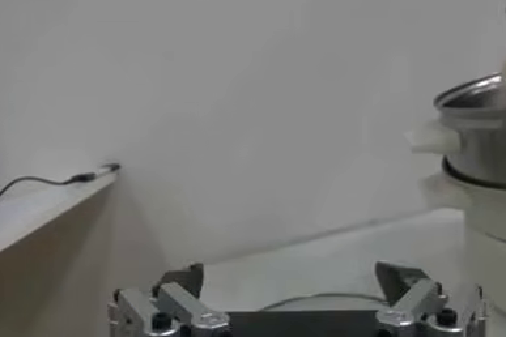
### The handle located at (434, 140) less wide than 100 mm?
Yep.

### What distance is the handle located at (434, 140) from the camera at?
16.8 in.

